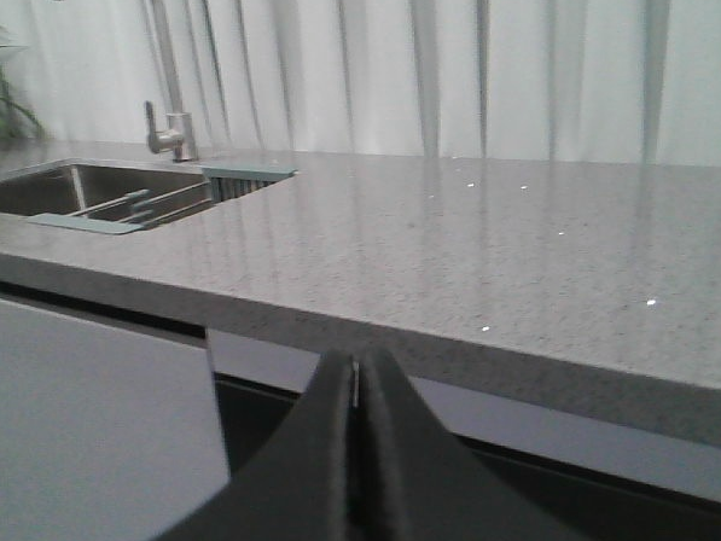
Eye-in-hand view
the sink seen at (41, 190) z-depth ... 1.244 meters.
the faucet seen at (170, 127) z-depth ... 1.189 meters.
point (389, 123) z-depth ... 1.096 meters.
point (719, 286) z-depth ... 0.520 meters.
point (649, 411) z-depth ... 0.395 meters.
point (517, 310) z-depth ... 0.489 meters.
